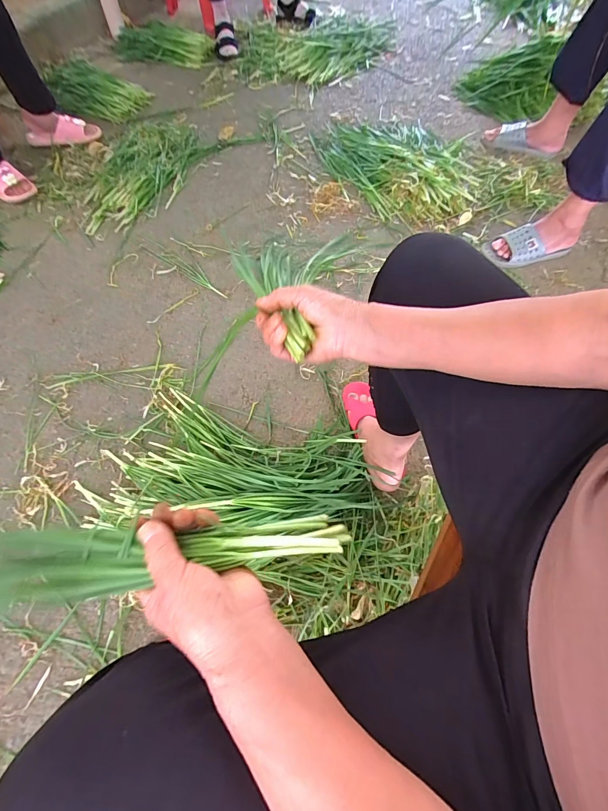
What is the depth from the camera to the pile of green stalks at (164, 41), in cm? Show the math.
Edges: (116, 39), (213, 49)
True span across the view: about 34.5 cm
Apparent span = sqrt((213 - 116)^2 + (49 - 39)^2) = 98 px
Focal length: about 360 px
Distance = focal length * true span / apparent span = 360 * 34.5 / 98 = 126.7 cm
